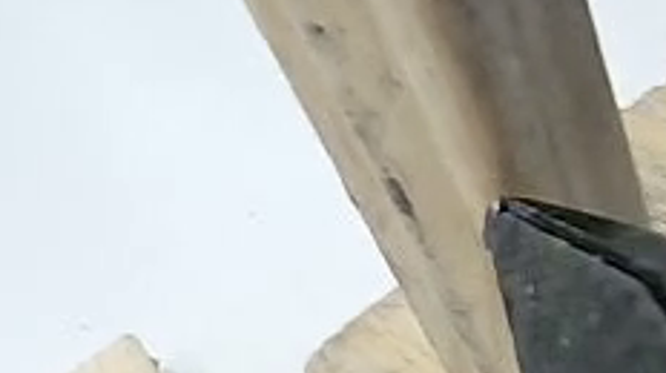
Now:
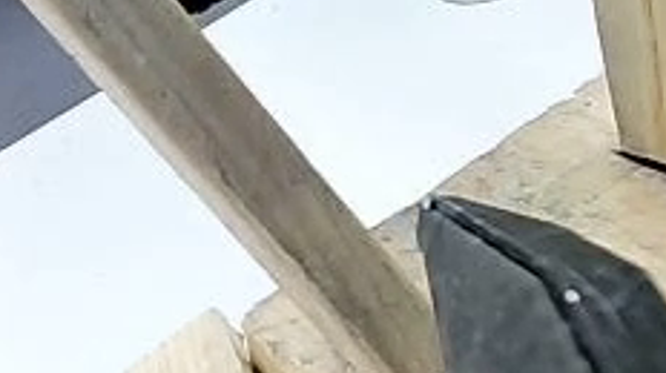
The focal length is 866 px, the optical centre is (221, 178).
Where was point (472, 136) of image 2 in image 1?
hidden
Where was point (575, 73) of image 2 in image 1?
hidden
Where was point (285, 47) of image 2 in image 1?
out of view
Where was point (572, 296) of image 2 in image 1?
on the gripper
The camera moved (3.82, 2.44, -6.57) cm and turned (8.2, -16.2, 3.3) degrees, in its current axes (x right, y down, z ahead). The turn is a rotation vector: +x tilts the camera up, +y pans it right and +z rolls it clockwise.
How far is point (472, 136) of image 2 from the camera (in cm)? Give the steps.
In image 1: hidden, so can't triangulate
Depth: about 30.4 cm
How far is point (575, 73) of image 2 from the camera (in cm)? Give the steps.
In image 1: hidden, so can't triangulate
Depth: about 31.1 cm
